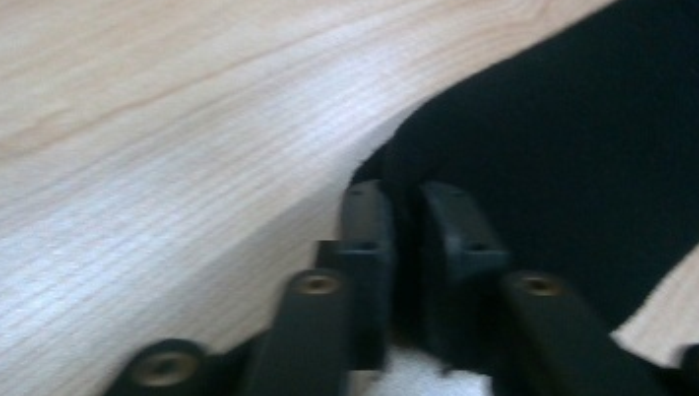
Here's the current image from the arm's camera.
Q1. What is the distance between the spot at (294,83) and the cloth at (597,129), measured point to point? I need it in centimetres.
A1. 9.7 centimetres

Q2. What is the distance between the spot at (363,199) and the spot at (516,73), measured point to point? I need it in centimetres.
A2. 7.7 centimetres

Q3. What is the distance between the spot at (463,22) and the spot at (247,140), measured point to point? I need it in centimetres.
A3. 8.8 centimetres

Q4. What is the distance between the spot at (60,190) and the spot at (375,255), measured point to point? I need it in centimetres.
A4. 8.4 centimetres

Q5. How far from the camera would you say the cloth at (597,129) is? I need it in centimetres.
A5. 13.4 centimetres

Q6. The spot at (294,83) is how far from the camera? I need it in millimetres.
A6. 130 millimetres

